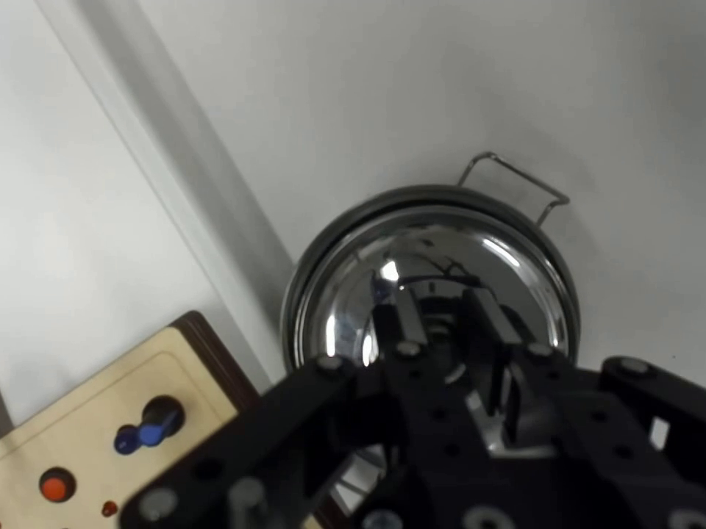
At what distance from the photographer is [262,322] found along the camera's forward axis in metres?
0.200

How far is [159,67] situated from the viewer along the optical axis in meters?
0.211

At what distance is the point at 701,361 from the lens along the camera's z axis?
8.78 inches

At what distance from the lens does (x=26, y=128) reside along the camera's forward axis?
221 mm

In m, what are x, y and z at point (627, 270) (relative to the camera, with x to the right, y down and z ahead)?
(0.110, 0.003, 0.218)

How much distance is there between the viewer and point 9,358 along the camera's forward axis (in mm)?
239

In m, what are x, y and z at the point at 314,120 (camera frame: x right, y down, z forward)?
(-0.015, -0.057, 0.213)

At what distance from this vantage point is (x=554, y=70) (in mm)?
206

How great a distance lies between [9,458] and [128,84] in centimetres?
15.8

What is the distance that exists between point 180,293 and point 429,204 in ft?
0.380

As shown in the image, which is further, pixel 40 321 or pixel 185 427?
pixel 40 321

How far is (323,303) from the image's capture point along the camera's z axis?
0.184 m

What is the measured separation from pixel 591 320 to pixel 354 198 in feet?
0.356

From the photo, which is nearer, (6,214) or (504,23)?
(504,23)

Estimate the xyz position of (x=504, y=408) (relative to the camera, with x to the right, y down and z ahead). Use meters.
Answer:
(0.039, 0.037, 0.141)

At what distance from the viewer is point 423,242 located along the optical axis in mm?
181

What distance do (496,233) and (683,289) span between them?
0.096 m

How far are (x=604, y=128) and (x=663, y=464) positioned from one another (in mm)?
156

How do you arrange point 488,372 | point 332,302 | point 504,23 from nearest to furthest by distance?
point 488,372, point 332,302, point 504,23

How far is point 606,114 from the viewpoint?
0.209m

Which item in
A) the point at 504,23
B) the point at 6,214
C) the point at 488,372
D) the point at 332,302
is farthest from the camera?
the point at 6,214

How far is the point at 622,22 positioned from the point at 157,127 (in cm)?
17.6

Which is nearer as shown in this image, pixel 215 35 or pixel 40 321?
pixel 215 35
